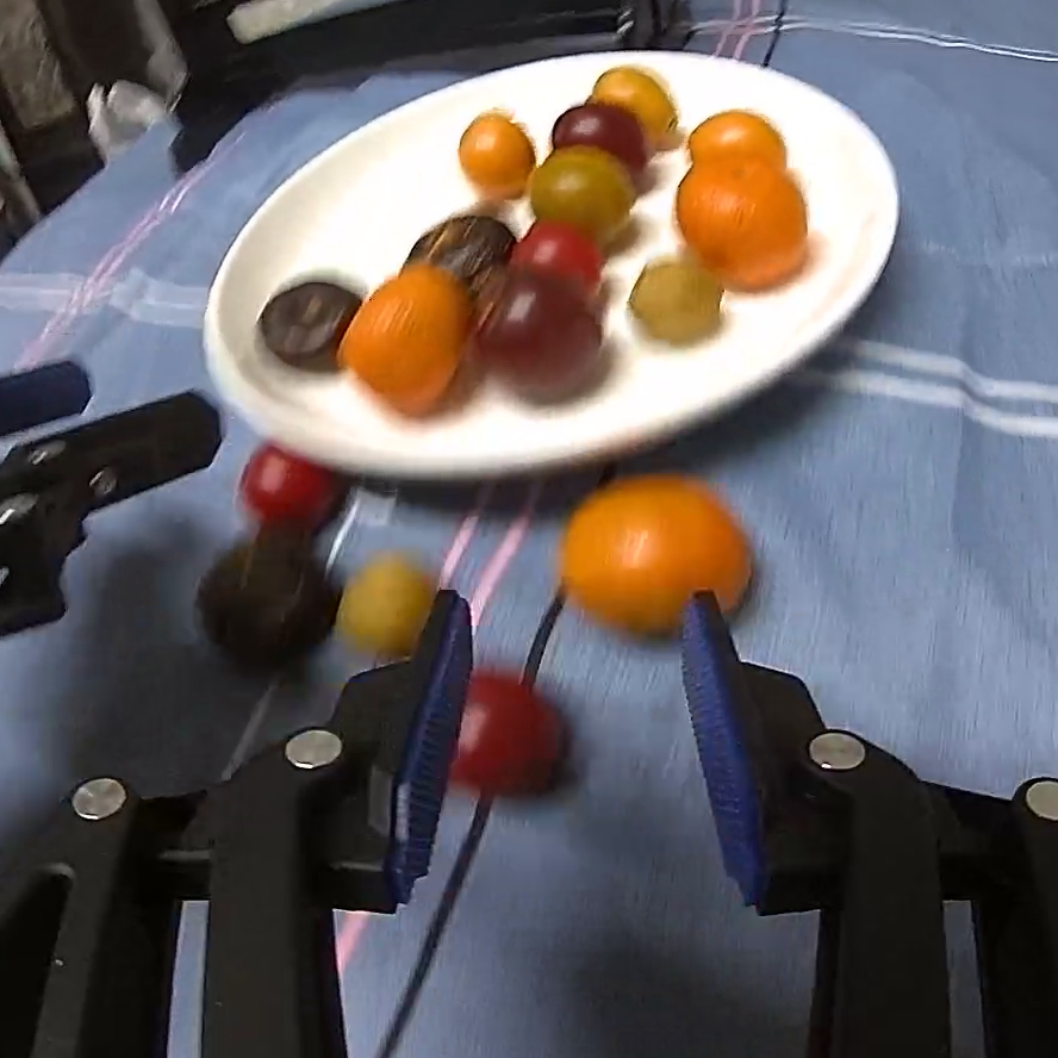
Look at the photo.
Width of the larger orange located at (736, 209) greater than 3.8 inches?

No.

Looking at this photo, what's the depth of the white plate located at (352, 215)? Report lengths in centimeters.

31.4 centimeters.

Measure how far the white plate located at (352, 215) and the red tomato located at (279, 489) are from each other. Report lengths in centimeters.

16.3 centimeters.

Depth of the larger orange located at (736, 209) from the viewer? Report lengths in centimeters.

21.6 centimeters.

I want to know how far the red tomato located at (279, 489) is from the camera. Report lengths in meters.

0.198 meters.

